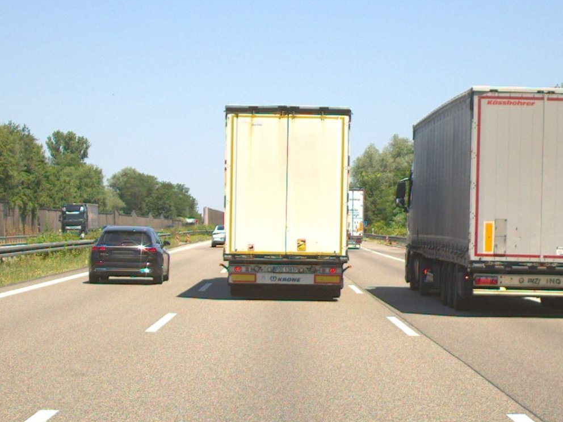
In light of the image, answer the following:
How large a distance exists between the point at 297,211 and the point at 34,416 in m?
23.7

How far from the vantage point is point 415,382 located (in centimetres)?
1893

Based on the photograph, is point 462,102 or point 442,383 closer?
point 442,383

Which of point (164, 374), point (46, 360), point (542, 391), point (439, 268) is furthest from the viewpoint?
point (439, 268)

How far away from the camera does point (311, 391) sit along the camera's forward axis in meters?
17.8

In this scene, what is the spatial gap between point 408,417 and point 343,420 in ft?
2.13

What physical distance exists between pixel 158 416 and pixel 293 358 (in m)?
6.84

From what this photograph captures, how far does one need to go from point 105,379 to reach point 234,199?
2018 cm

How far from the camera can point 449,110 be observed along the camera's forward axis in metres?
42.0

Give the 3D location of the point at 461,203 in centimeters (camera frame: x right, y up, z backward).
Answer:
(355, 15, -3839)

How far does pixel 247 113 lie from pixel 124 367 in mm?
18988

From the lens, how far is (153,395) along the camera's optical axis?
1733cm

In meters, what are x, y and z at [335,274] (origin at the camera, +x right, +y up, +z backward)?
(1.09, -1.28, -39.06)

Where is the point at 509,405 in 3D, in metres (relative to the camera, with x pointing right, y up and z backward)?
(1.95, -1.65, -16.57)

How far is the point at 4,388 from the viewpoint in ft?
58.9

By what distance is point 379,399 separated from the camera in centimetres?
1726

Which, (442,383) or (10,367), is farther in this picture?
(10,367)

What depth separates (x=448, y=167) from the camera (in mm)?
41835

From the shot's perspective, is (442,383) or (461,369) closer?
(442,383)

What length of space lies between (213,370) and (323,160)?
62.3 ft

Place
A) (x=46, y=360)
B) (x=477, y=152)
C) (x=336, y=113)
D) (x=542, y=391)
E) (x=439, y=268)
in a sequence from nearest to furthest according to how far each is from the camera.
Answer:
(x=542, y=391)
(x=46, y=360)
(x=477, y=152)
(x=336, y=113)
(x=439, y=268)

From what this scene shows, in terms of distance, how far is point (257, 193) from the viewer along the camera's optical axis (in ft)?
127

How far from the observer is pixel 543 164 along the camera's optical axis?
32.6 meters
